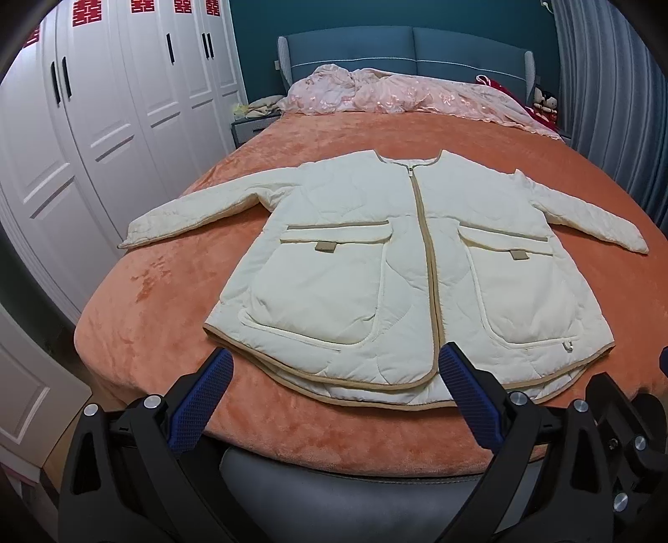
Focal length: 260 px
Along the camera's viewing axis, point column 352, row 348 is 23.0 cm out.
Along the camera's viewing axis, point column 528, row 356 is 19.0 cm out.
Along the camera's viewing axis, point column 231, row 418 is 21.0 cm out.
